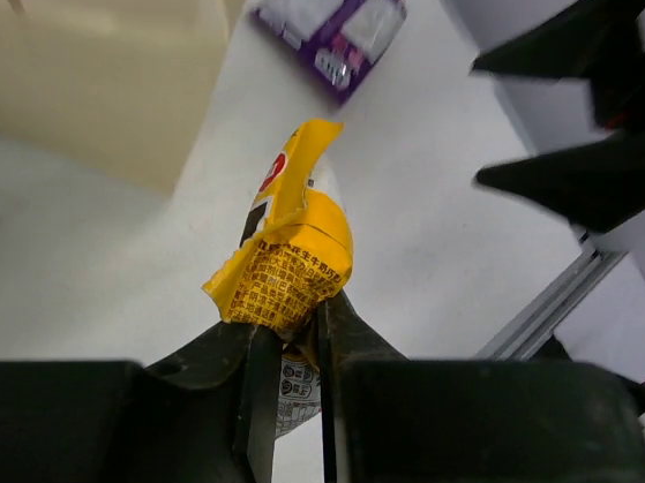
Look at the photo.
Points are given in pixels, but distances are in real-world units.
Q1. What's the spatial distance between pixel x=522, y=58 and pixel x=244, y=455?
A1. ~296 millimetres

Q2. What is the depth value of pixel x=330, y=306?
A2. ~115 millimetres

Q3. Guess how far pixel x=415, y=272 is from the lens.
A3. ~519 millimetres

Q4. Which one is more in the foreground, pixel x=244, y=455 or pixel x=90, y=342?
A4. pixel x=244, y=455

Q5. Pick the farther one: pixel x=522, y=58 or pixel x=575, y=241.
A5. pixel x=575, y=241

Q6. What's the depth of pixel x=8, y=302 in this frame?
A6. ~368 millimetres

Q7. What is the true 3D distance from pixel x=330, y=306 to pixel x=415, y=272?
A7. ~418 millimetres

